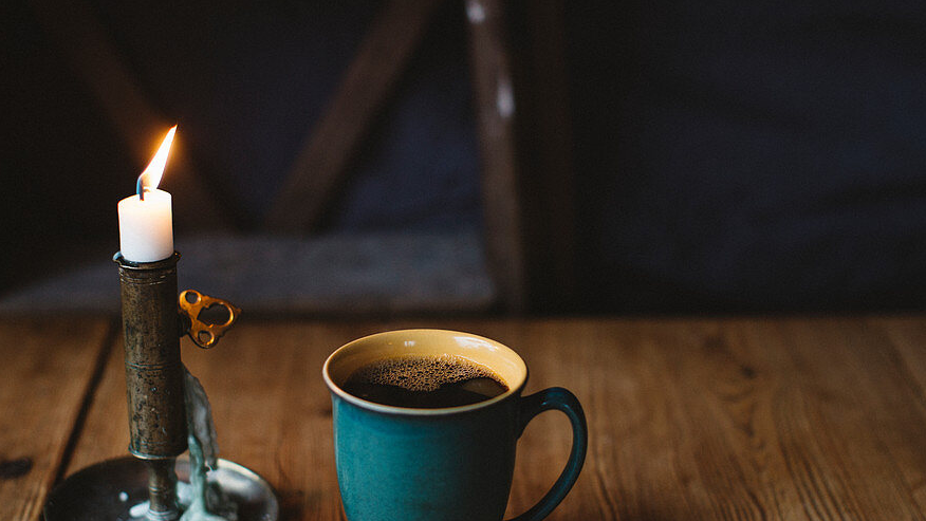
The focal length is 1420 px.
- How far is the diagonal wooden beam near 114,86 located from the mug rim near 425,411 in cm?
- Approximately 62.8 centimetres.
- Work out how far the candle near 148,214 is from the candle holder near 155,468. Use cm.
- Around 12.7 centimetres.
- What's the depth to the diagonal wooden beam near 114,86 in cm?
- Roughly 110.2 centimetres from the viewpoint.
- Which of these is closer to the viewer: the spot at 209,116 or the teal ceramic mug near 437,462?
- That would be the teal ceramic mug near 437,462.
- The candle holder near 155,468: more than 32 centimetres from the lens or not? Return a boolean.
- true
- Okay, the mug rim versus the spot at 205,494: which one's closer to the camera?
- I'd say the mug rim.
